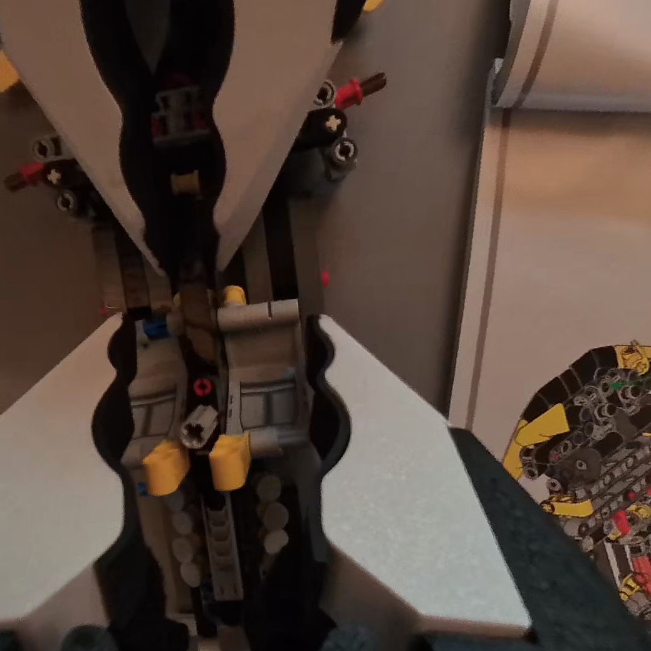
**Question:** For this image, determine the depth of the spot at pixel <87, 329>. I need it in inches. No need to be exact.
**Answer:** Around 7 in.

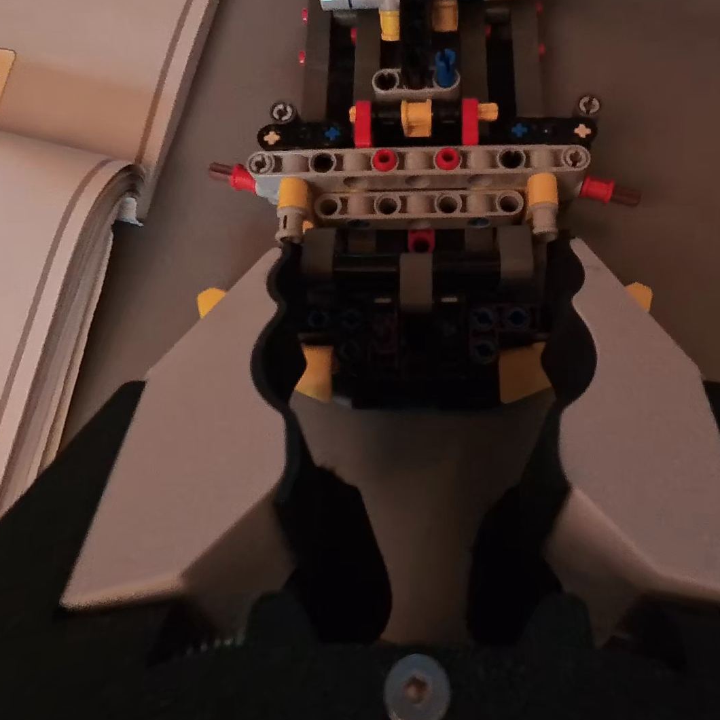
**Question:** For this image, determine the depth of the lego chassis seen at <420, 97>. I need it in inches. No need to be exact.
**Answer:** Around 5 in.

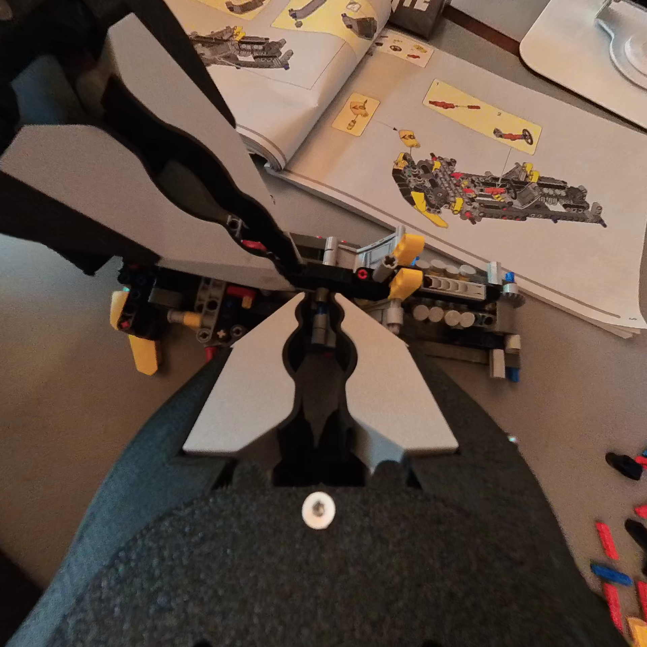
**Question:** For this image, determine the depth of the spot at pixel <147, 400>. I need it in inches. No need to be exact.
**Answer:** Around 6 in.

